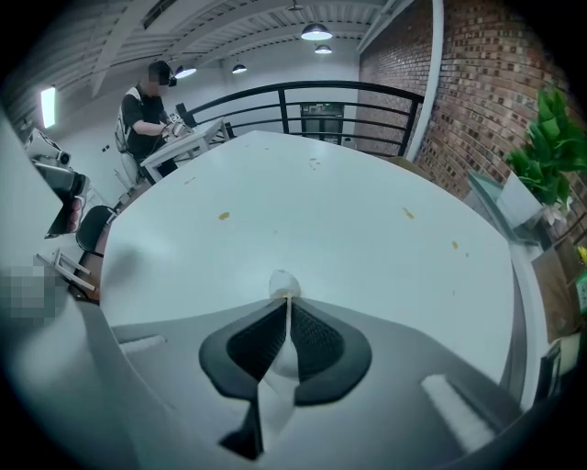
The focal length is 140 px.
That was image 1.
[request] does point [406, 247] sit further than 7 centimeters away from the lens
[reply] Yes
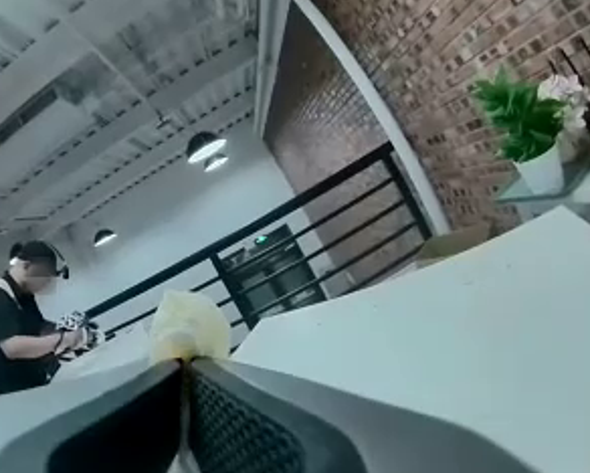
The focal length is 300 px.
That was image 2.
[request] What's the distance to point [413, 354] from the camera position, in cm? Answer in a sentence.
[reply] It's 46 centimeters away.
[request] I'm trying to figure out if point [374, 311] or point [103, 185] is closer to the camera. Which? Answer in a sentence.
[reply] Point [374, 311] is closest.
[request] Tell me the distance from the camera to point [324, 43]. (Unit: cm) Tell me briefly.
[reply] Around 214 centimeters.
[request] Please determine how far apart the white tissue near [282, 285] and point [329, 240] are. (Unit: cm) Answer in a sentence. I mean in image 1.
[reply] I'd say 6 centimeters.
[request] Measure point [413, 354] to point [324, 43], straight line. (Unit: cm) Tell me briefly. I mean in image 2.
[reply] Just about 234 centimeters.
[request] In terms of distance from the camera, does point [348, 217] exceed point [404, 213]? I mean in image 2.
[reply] Yes
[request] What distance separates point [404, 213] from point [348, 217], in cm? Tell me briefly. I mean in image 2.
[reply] 151 centimeters or so.
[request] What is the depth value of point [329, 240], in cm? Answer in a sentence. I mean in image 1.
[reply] It's about 14 centimeters away.
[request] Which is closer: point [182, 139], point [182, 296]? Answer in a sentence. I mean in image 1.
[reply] The nearer one is point [182, 296].
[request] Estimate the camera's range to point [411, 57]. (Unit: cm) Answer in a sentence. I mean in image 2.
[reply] It's roughly 152 centimeters from the lens.
